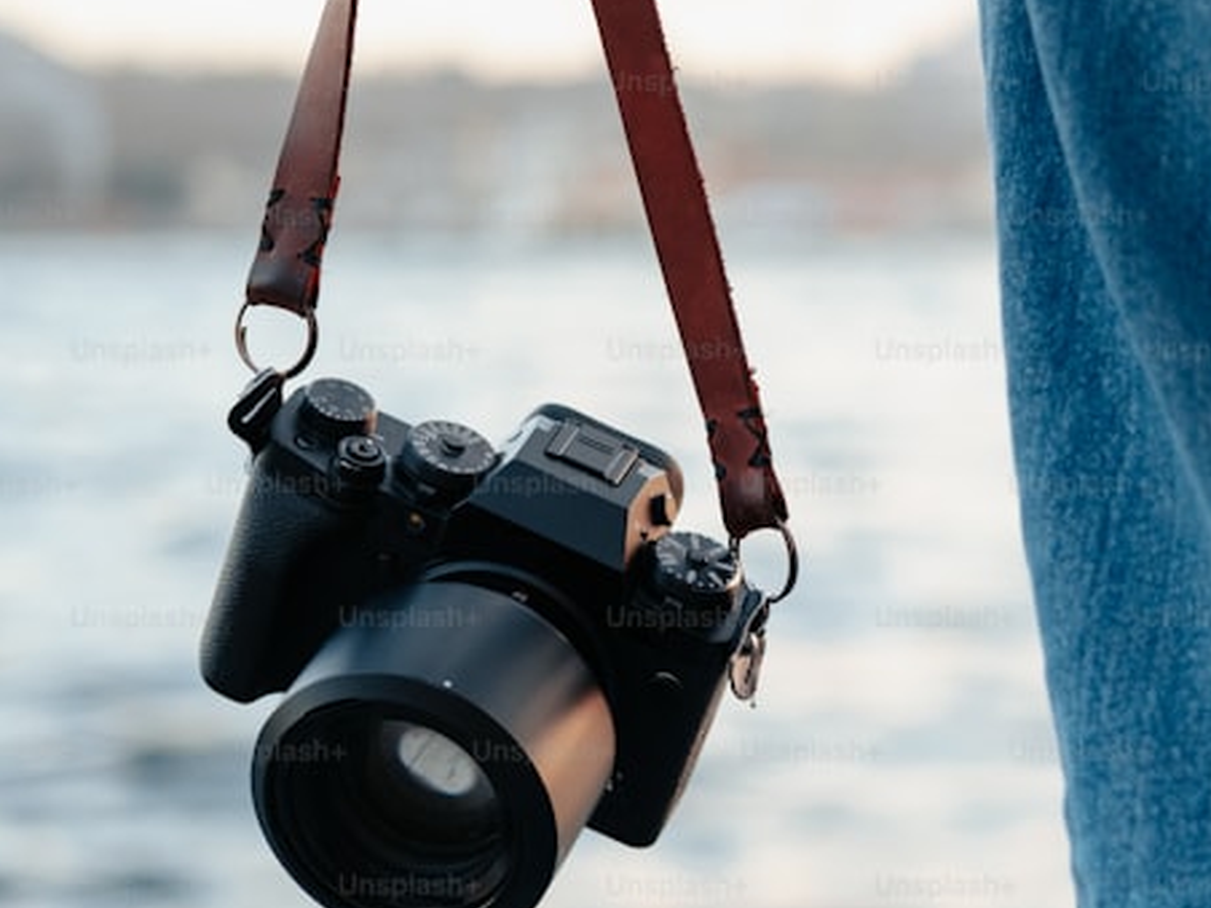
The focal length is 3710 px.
What's the minimum gripper opening that fits around the camera lens at <435, 764>? No need to be exact. Reply in plain English.
=> That'd be about 7 cm.
how wide the camera at <464, 652> is? No need to be exact. Reply in plain English.
=> 13 cm
